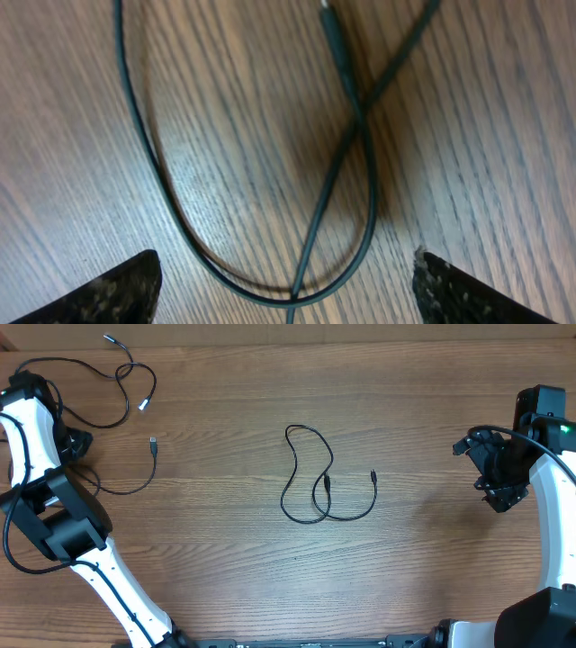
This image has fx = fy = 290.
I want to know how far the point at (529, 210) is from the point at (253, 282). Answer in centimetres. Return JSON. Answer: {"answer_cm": 13.5}
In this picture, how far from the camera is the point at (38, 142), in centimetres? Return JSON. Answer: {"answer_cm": 16.3}
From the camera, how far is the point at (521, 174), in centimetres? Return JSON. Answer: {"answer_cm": 12.1}
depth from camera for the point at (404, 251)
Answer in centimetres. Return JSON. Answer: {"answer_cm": 13.9}
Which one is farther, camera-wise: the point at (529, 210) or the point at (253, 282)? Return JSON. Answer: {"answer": "point at (253, 282)"}
